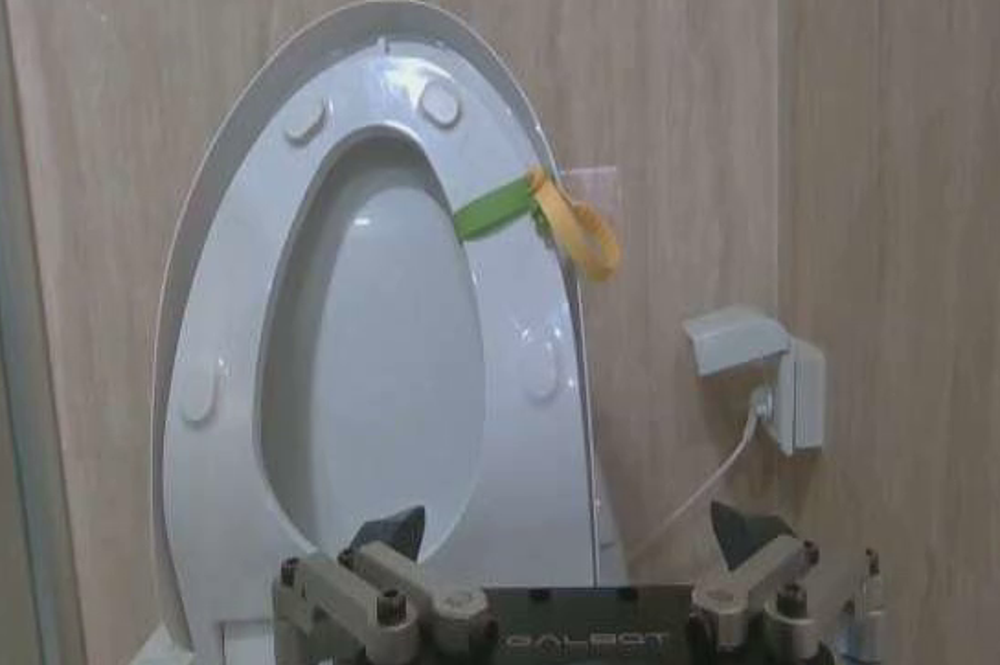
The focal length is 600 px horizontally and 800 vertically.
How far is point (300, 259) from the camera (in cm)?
53.6
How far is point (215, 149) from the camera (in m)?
0.55
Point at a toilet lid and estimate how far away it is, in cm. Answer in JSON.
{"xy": [361, 364], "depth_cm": 55.3}
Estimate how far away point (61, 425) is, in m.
0.83
